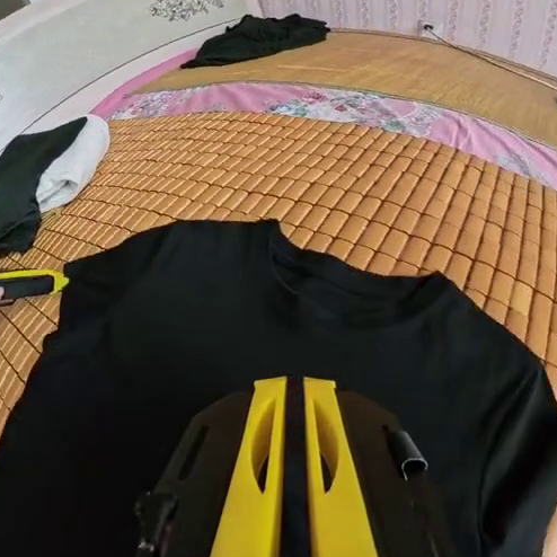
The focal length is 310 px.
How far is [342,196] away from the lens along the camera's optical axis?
35.2 cm

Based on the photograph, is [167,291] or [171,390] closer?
[171,390]

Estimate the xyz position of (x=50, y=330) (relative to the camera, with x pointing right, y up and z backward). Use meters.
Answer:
(-0.262, -0.041, -0.310)

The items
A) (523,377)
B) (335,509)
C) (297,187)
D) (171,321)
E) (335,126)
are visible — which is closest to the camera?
(335,509)

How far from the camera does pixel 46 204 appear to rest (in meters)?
0.460

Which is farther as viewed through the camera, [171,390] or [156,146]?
[156,146]

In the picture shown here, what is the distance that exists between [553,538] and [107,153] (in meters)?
0.858

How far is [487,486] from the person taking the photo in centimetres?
14.1

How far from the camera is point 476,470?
150mm

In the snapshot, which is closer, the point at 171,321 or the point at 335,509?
the point at 335,509

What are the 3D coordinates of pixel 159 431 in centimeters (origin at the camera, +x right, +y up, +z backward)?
(-9.2, -10.8, -20.8)

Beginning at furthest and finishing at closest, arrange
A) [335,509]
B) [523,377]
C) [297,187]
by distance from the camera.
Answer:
[297,187], [523,377], [335,509]

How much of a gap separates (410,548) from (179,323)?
0.255 meters

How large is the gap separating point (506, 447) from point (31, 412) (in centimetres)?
40.6

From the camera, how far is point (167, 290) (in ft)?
0.981

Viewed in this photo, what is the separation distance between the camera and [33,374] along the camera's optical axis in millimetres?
261

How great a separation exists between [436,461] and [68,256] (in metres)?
0.477

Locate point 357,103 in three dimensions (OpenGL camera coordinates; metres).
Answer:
(0.134, 0.326, -0.541)

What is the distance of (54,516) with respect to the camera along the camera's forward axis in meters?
0.166

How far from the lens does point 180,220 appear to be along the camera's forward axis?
1.202ft

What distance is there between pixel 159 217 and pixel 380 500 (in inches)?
15.67

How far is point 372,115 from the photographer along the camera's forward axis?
49.7 cm

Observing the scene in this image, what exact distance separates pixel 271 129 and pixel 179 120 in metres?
0.235
